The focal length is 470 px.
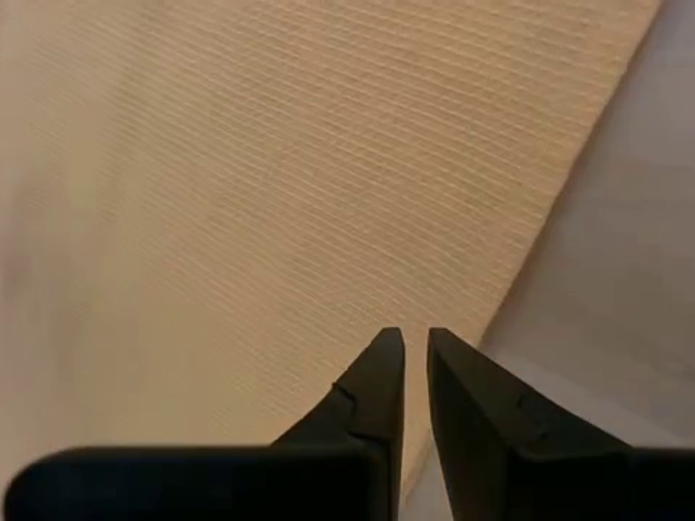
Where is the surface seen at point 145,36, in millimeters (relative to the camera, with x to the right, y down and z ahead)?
(-88, -98, 211)

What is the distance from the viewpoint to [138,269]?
9.22 inches

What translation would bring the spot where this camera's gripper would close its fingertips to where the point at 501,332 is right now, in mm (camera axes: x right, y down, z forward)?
(32, 3, 37)

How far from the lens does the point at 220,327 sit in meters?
0.210

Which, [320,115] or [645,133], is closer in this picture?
[645,133]

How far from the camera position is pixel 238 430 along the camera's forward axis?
212mm

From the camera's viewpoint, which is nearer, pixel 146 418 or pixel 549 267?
pixel 549 267

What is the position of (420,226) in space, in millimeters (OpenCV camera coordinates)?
(24, -11, 156)

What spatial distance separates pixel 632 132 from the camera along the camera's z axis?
120mm

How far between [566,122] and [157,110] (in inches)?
6.74

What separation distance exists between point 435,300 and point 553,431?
0.097m

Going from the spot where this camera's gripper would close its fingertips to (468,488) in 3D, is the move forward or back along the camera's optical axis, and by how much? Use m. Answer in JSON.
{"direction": "back", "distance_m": 0.034}

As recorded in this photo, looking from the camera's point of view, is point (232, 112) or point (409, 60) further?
point (232, 112)

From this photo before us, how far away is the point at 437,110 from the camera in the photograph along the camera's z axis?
147 millimetres

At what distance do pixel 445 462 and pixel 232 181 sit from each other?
0.146m

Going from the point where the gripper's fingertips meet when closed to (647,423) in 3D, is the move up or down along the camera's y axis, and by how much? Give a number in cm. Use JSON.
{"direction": "down", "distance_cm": 2.6}

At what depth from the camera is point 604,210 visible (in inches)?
4.95

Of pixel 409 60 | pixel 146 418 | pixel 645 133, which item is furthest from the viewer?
pixel 146 418

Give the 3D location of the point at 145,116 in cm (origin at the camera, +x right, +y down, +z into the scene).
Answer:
(-9.1, -6.5, 21.8)

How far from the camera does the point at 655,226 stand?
0.120 metres

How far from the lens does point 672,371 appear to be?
12.2 cm

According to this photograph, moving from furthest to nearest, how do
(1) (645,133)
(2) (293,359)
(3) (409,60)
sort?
(2) (293,359)
(3) (409,60)
(1) (645,133)

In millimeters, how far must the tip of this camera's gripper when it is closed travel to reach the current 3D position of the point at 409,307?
53

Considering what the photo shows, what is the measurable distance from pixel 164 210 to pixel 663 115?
0.640 ft

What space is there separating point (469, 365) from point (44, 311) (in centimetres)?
27.9

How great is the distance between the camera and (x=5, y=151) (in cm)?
27.7
